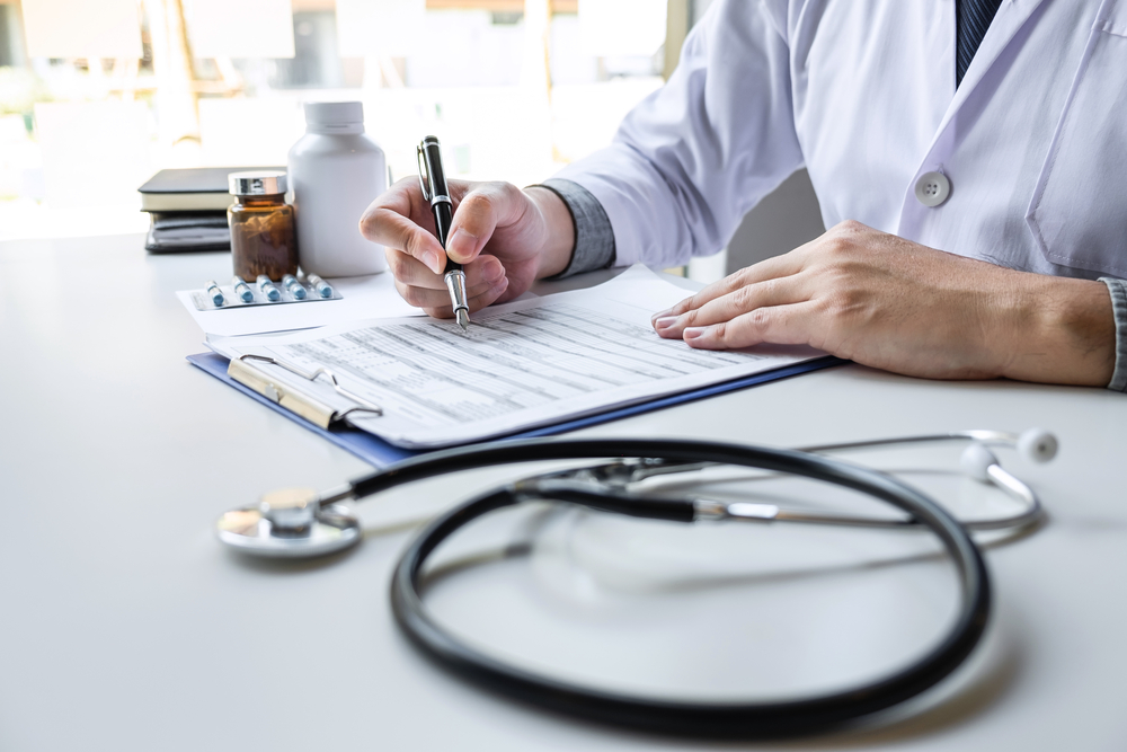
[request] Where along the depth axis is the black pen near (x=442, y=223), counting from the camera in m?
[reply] 0.757
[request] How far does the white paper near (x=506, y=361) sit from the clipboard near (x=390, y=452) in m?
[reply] 0.131
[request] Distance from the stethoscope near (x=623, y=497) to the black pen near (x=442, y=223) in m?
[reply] 0.375
